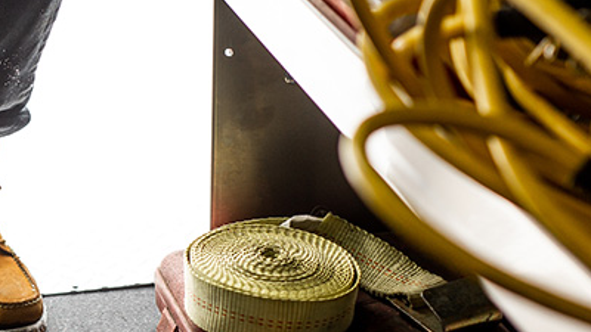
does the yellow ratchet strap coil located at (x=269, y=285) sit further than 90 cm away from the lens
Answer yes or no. yes
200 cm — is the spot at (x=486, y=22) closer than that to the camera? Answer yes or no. yes
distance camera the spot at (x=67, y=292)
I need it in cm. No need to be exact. 216 cm
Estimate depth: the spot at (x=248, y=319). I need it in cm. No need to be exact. 186 cm
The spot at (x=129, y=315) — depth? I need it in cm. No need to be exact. 211 cm
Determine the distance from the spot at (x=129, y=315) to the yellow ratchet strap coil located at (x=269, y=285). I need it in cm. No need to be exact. 28 cm
